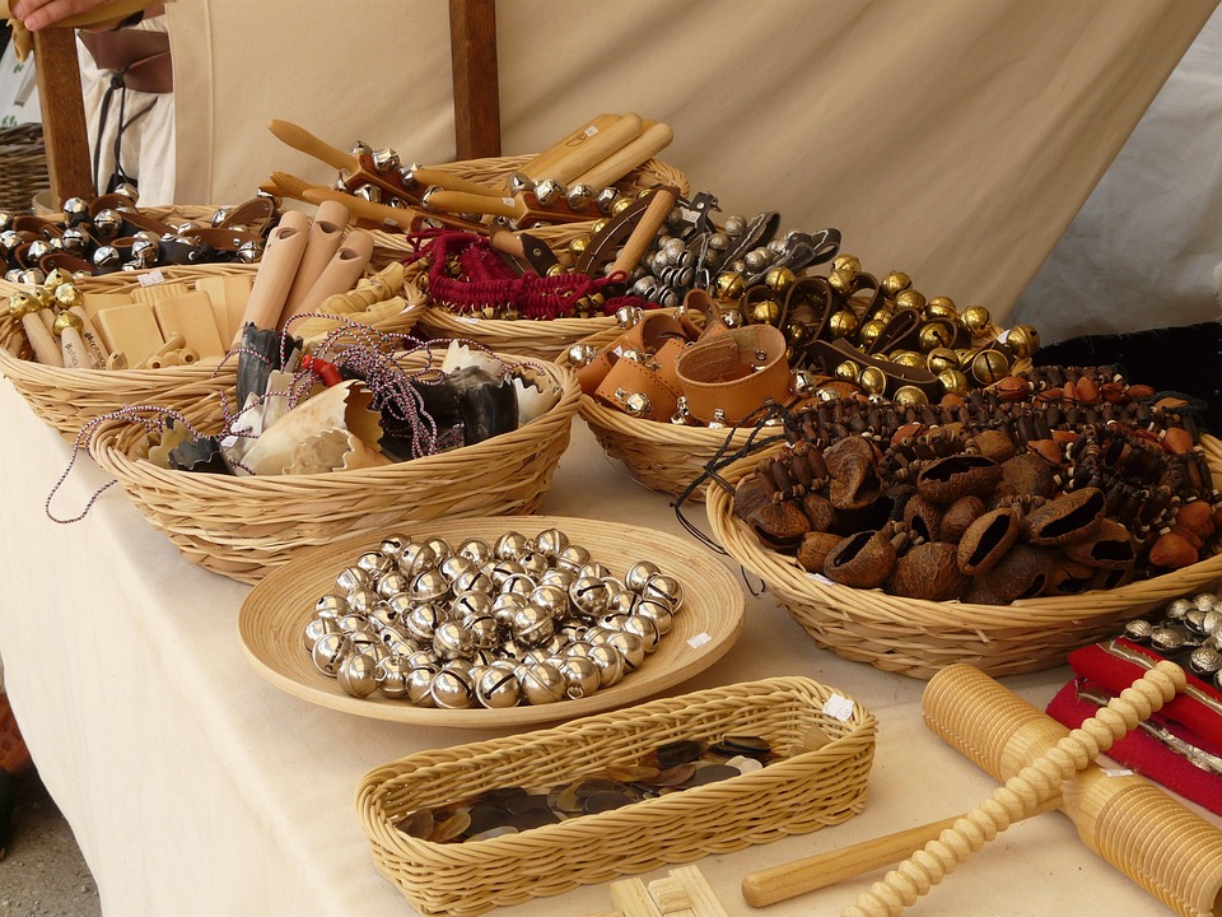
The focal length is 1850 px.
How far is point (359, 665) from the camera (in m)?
1.056
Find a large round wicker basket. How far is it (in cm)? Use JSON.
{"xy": [334, 499], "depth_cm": 117.4}
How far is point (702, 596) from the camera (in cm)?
114.8
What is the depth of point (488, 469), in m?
1.227
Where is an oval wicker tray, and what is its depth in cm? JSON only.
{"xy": [601, 539], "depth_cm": 121.1}
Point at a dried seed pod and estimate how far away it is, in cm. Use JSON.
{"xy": [928, 573], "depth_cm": 106.2}
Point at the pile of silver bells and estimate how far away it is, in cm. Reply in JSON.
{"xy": [488, 620], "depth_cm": 108.8}
